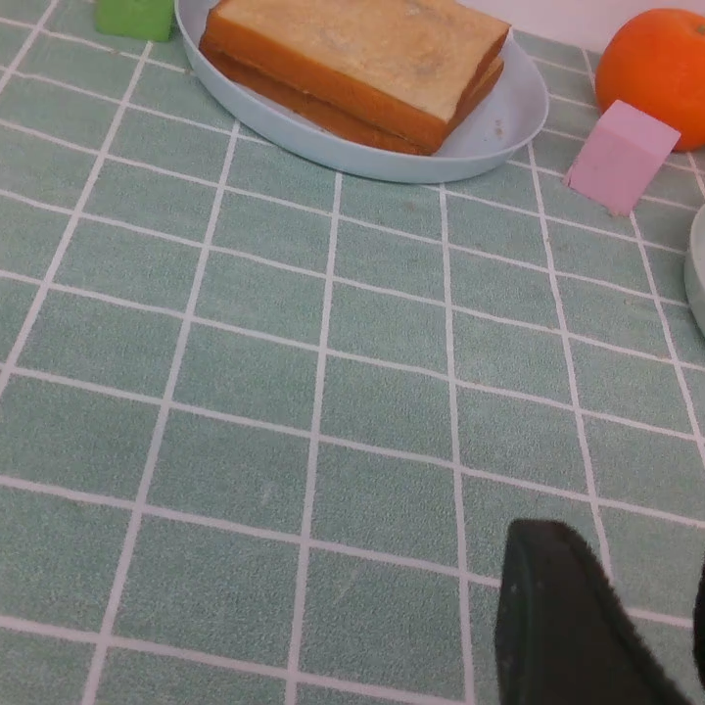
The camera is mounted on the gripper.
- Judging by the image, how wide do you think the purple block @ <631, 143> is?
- Roughly 35 millimeters.
